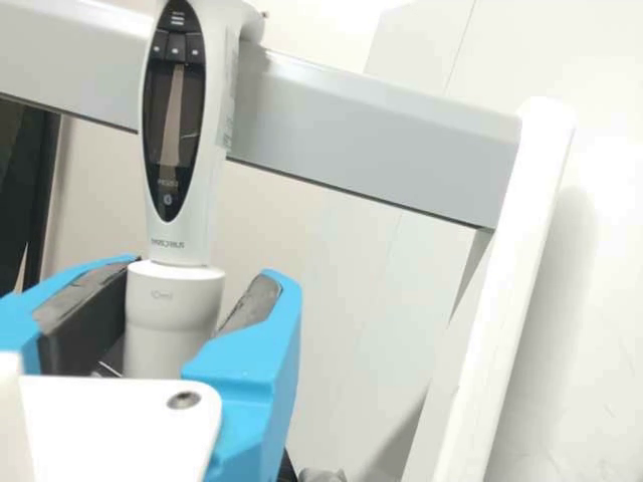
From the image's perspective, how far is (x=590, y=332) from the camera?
20.2 cm

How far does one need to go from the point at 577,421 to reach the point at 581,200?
10.3cm

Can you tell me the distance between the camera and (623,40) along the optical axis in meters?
0.208

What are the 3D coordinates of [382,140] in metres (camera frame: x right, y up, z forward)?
(0.025, 0.044, 0.191)

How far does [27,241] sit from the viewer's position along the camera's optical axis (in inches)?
39.91

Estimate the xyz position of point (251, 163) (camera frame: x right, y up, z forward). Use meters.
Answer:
(-0.033, 0.035, 0.196)

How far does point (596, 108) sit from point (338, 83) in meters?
0.128

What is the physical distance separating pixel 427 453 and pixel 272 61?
7.28 inches

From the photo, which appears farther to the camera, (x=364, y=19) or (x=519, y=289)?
(x=364, y=19)

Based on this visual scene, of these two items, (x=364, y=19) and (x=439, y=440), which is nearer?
(x=439, y=440)

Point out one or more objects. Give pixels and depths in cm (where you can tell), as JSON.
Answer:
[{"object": "white rack", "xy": [373, 147], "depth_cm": 19.1}, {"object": "pipette", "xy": [181, 191]}]

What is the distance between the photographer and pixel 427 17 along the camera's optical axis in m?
0.358

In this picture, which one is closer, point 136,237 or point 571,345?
point 571,345

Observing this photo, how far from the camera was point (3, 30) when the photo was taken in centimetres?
19.3

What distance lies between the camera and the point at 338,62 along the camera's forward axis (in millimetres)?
908

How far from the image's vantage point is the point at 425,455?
0.196 m

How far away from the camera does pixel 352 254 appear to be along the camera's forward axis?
39.6 cm

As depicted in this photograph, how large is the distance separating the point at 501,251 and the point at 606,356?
0.220 ft
